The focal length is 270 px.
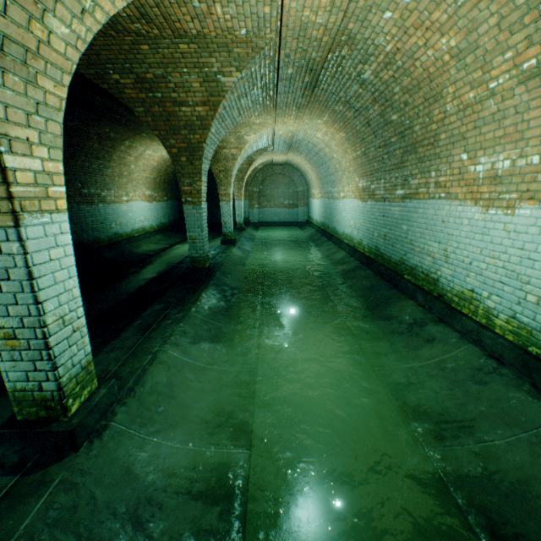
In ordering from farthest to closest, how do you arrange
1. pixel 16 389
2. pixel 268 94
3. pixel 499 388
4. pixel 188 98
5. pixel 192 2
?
pixel 268 94 > pixel 188 98 > pixel 192 2 > pixel 499 388 > pixel 16 389

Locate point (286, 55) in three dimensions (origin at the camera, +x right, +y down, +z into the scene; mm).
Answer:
(262, -3601, 4527)

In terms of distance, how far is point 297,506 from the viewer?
7.26 ft

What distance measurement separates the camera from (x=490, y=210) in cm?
353

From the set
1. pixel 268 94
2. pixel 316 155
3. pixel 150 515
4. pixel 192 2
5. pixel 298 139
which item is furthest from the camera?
pixel 316 155

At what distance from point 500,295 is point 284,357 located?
3.02 metres

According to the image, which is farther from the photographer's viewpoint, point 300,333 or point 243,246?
point 243,246

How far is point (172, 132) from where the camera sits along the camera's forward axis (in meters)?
5.85

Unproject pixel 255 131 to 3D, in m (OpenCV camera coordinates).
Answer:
(-0.52, -4.88, 9.50)

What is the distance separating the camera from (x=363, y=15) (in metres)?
3.63

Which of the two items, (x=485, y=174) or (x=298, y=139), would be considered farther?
(x=298, y=139)

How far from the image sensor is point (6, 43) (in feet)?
5.20

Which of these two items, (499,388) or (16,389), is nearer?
(16,389)

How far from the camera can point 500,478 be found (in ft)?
7.39

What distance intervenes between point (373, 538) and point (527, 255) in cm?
320

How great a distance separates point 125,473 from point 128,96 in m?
6.09

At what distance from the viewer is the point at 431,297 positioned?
473cm

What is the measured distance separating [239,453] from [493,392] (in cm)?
281

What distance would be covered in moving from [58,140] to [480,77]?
4.49m

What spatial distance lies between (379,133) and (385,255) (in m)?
2.86

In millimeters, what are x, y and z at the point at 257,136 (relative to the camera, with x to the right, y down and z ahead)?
(-485, -4961, 10016)

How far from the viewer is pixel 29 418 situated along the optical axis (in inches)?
87.7

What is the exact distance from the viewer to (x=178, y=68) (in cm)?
475
